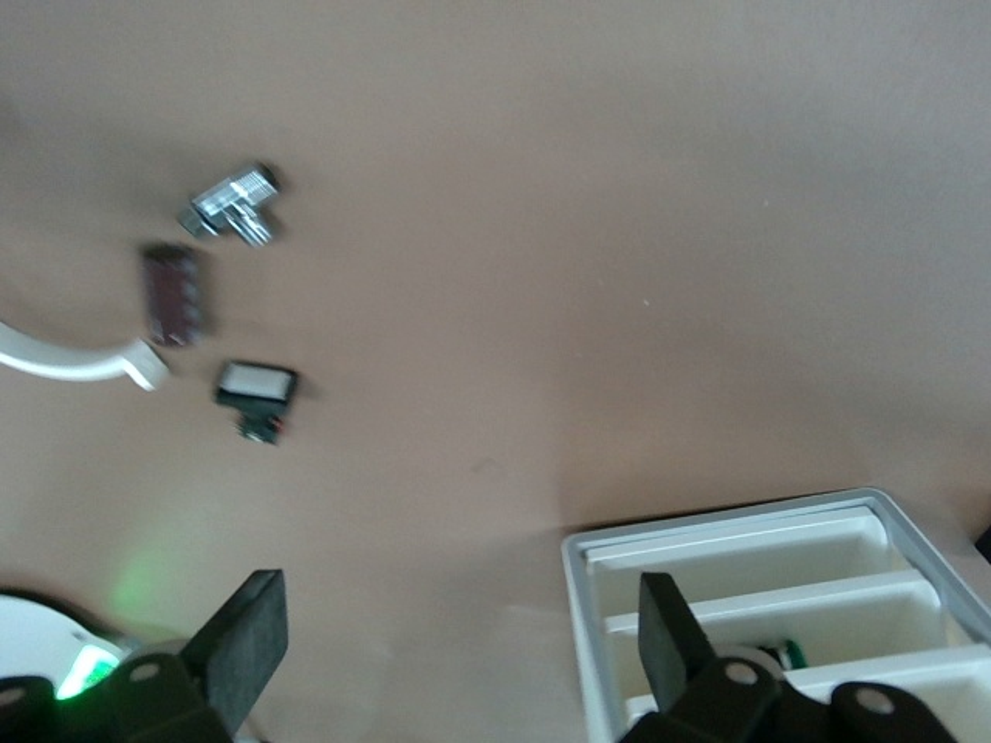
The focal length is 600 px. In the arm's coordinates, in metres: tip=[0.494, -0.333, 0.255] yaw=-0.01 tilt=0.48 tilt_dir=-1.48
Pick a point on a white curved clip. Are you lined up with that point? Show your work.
White curved clip: pixel (36, 356)
Going straight down, the gripper lands at: (460, 256)
Error right in the picture ≈ -0.286 m
Error up in the picture ≈ -0.056 m
Picture right, in the arm's axes = (cos(yaw), sin(yaw)) = (cos(-0.01), sin(-0.01)) = (1.000, -0.010)
Picture up, in the arm's axes = (-sin(yaw), cos(yaw)) = (0.010, 1.000)
Move = error right × picture right + error up × picture up = -0.286 × (1.000, -0.010) + (-0.056) × (0.010, 1.000) = (-0.287, -0.053) m
New position = tip + move = (0.494, -0.333) + (-0.287, -0.053) = (0.207, -0.386) m
Length of the move = √((-0.287)² + (-0.053)²) = 0.292 m
Lined up (within 0.02 m)? 0.292 ≥ 0.02, so no
